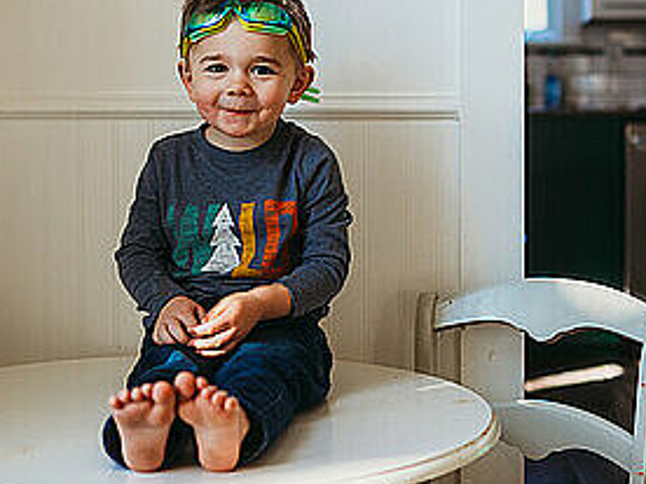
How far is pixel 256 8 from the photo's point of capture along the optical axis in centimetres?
153

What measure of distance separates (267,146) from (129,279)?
24cm

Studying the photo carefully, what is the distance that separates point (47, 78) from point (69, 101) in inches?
1.9

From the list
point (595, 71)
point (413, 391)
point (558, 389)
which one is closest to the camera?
point (413, 391)

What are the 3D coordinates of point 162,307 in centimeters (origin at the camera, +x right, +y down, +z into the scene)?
(-19, 8, 152)

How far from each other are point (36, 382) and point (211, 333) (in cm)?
34

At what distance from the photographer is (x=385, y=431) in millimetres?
1376

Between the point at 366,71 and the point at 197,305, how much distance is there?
0.51 metres

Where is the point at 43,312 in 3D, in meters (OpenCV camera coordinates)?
(-0.41, 0.10, 1.94)

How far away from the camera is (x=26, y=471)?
4.07 ft

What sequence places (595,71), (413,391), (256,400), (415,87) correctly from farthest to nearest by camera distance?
(595,71), (415,87), (413,391), (256,400)

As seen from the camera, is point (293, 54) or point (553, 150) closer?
point (293, 54)

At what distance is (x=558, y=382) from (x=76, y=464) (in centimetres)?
339

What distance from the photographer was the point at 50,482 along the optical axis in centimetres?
120

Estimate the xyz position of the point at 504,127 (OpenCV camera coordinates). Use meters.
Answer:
(0.26, -0.16, 1.85)

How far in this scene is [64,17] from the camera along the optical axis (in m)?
1.91

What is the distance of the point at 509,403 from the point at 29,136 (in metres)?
0.79

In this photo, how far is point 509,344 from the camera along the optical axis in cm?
187

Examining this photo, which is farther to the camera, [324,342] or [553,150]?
[553,150]

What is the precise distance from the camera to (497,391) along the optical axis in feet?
6.18

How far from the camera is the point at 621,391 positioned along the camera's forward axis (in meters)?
4.31

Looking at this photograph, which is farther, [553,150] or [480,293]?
[553,150]

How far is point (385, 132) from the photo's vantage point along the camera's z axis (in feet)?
6.20
